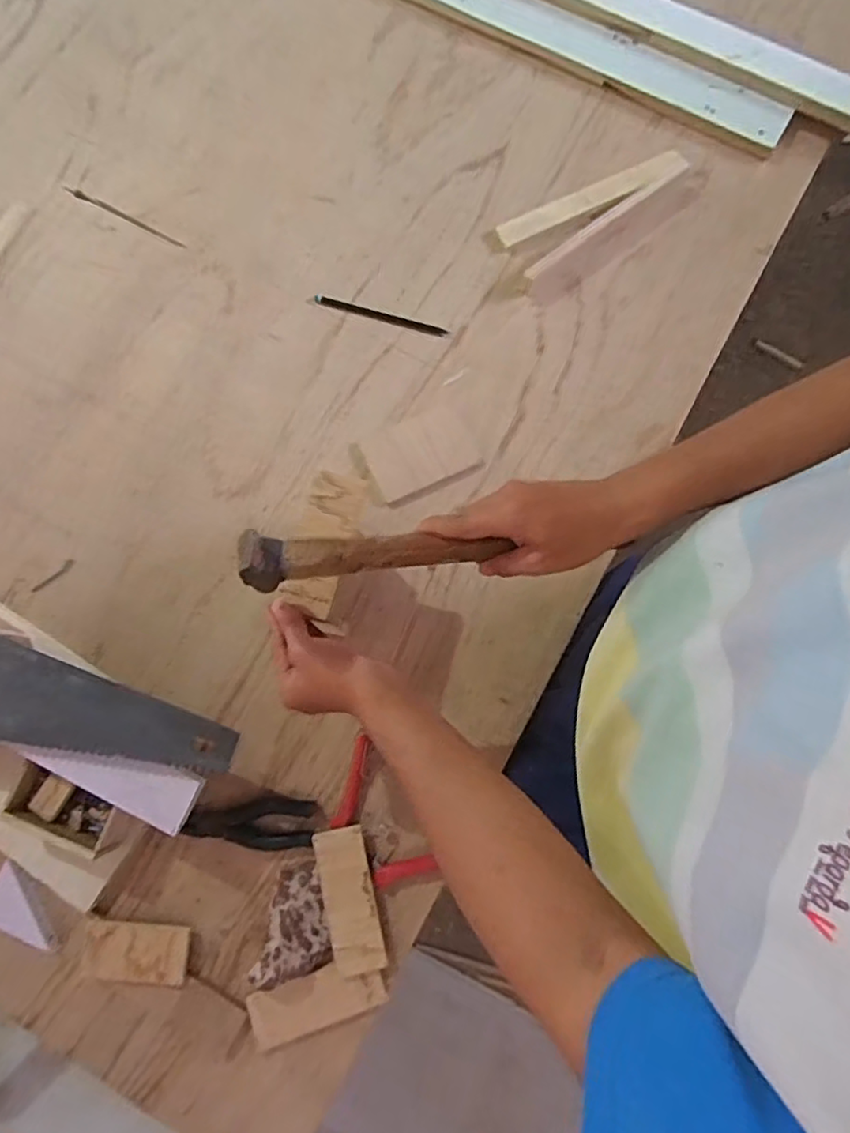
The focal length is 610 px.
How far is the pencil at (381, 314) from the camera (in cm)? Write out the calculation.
Edges: (312, 298), (449, 335)
Real size across the line of sight: about 16.9 cm
Size in the image = sqrt((449 - 312)^2 + (335 - 298)^2) = 142 px
Distance from the camera = focal length * real size / size in the image = 610 * 16.9 / 142 = 72.6 cm
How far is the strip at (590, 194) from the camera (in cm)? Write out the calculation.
Edges: (497, 239), (684, 158)
Real size across the line of sight: about 25.0 cm
Size in the image = sqrt((684 - 497)^2 + (239 - 158)^2) = 204 px
Distance from the camera = focal length * real size / size in the image = 610 * 25.0 / 204 = 74.8 cm
